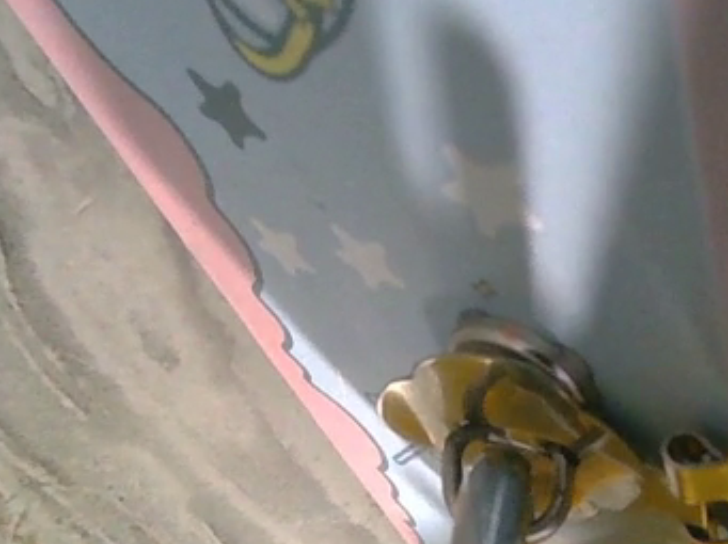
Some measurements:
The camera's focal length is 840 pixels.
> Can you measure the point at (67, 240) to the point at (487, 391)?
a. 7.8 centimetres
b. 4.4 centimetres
b
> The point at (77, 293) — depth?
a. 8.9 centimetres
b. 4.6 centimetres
a
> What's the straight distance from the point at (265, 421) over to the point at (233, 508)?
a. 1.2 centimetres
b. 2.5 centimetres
a
